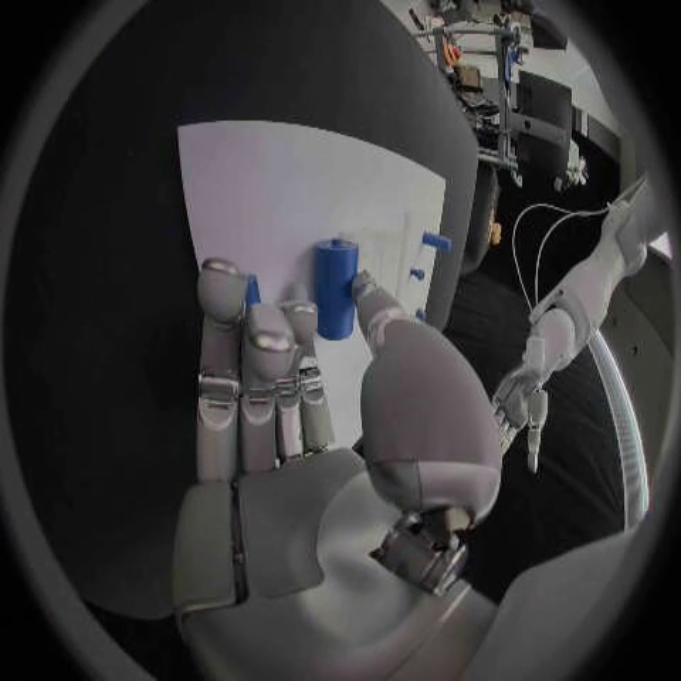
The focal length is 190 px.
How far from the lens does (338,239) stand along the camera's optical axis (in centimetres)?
14.7

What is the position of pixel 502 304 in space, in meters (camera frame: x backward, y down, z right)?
(-1.741, -0.336, 2.004)

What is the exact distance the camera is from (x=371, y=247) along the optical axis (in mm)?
184

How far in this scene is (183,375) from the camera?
4.03 inches

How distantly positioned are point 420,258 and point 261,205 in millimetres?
254

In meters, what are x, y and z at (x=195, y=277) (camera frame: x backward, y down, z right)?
(-0.091, -0.029, -0.081)

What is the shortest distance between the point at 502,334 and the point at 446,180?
5.711 ft

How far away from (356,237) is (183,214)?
0.14m

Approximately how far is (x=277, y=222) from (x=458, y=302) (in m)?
2.02

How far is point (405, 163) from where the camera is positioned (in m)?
0.18

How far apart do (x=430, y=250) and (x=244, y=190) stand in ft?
1.02

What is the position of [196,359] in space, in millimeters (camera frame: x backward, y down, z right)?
(-107, 11, -92)

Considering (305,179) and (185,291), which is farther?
(305,179)

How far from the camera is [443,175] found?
0.866ft

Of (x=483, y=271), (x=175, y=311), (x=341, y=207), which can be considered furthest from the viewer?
(x=483, y=271)

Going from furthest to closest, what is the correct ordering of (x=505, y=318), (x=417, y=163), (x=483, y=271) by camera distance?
(x=483, y=271), (x=505, y=318), (x=417, y=163)

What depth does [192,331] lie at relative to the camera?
3.91 inches

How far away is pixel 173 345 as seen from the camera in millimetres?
93

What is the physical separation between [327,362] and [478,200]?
4.840ft

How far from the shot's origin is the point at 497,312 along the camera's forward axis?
5.247ft

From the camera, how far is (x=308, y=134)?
3.96 inches

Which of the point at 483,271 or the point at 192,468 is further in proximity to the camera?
the point at 483,271

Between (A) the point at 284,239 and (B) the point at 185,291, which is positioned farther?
(A) the point at 284,239
